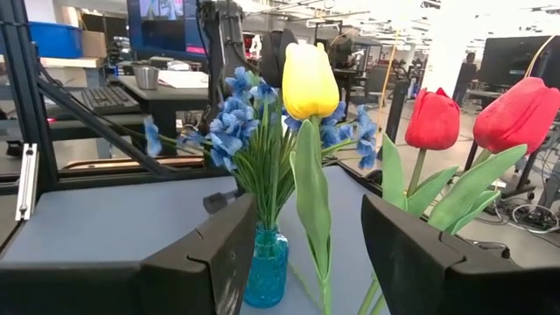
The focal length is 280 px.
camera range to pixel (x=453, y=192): 7 inches
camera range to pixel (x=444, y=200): 7 inches
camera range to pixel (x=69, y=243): 18 inches
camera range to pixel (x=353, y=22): 182 inches
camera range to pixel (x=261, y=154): 13 inches
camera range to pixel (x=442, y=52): 170 inches
